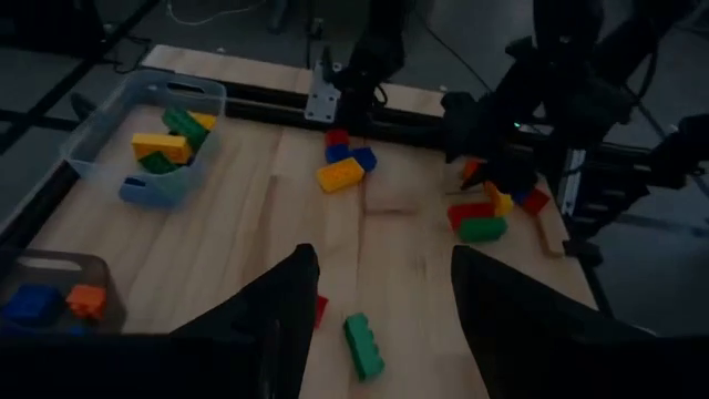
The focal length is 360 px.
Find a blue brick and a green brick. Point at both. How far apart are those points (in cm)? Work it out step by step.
Blue brick: at (33, 308), depth ≈ 34.7 cm
Green brick: at (368, 360), depth ≈ 36.1 cm
Difference across the image ≈ 33.2 cm
Depth difference = 36.1 - 34.7 = 1.4 cm
Straight-line distance = √(difference across the image² + depth difference²) = √(33.2² + 1.4²) = 33.2 cm
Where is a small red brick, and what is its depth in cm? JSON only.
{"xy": [469, 211], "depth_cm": 52.8}
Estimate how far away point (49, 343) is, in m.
0.035
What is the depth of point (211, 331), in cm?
5.8
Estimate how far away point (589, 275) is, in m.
0.515
